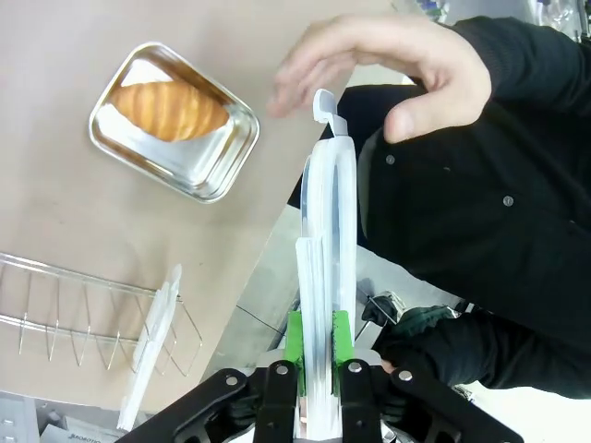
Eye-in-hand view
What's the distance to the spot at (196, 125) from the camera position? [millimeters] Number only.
367
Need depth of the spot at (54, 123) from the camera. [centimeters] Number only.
29.4
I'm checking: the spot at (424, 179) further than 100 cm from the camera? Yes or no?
No
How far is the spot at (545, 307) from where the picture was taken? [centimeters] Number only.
33.2
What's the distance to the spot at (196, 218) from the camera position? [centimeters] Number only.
45.0
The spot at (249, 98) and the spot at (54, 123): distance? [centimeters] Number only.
25.7
